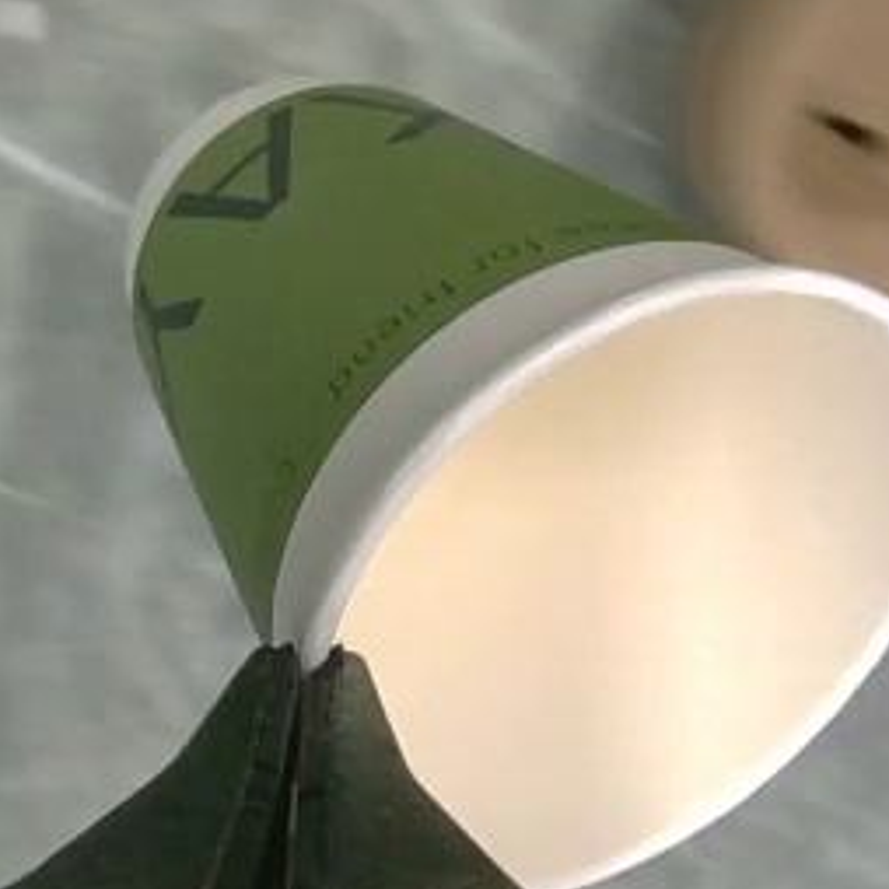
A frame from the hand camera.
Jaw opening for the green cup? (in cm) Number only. 6.1
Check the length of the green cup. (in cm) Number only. 12.6
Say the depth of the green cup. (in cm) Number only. 19.4
